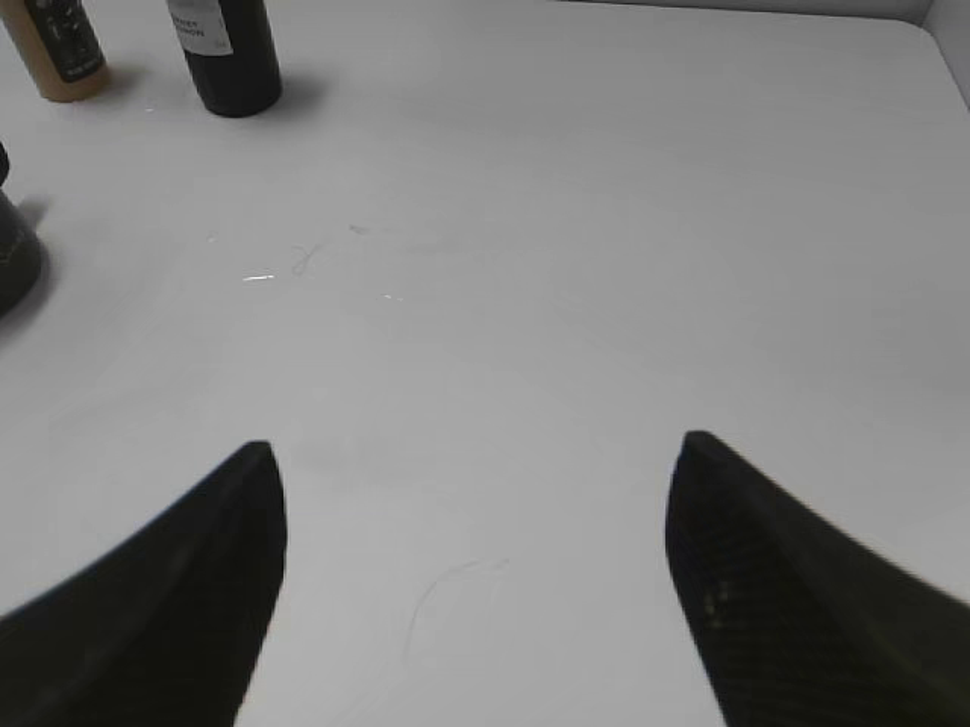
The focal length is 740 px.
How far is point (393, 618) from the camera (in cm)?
30.8
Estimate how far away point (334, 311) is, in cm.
41.4
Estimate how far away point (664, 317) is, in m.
0.410
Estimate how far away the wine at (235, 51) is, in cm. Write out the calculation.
True span ≈ 5.9 cm
Endpoints: (186, 63), (273, 43)
Span in the image = √((273 - 186)² + (63 - 43)²) = 89 px
Distance = focal length × true span / span in the image = 740 × 5.9 / 89 = 49.1 cm
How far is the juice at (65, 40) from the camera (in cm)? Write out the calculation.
True span ≈ 5.2 cm
Endpoints: (21, 59), (92, 29)
Span in the image = √((92 - 21)² + (59 - 29)²) = 77 px
Distance = focal length × true span / span in the image = 740 × 5.2 / 77 = 50.0 cm
